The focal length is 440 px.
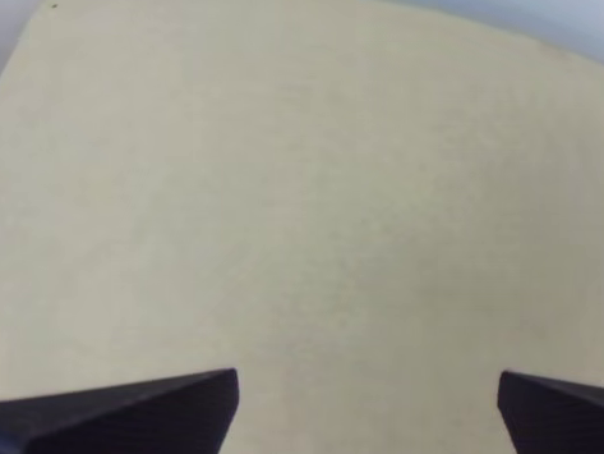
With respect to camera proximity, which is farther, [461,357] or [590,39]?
[590,39]

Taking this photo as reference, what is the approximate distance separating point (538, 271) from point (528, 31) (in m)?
0.322

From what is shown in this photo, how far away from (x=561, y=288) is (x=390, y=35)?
0.932ft

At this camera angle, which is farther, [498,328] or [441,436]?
[498,328]

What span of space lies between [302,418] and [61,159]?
27.9 centimetres

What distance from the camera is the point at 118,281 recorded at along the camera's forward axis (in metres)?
0.294

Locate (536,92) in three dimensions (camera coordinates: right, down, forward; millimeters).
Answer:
(233, -143, 390)

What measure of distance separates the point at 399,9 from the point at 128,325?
1.278 feet

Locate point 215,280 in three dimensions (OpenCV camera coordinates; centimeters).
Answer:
(-6.0, 3.6, 29.8)

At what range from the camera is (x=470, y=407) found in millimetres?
272

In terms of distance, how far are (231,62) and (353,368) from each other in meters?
0.276

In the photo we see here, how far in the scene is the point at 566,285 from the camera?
31.0 centimetres

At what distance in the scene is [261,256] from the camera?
30.7cm

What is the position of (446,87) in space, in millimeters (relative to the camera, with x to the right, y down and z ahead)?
(129, -131, 378)

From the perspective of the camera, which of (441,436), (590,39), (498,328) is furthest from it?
(590,39)

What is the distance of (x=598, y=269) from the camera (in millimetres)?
318

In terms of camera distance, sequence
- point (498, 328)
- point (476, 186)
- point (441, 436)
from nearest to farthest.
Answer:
point (441, 436) < point (498, 328) < point (476, 186)

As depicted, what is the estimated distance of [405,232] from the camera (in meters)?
0.320

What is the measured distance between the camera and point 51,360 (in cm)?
26.9

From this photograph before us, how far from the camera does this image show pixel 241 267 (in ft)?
0.993

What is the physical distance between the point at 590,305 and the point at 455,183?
155 millimetres

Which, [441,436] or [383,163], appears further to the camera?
[383,163]

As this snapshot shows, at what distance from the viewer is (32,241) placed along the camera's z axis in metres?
0.302
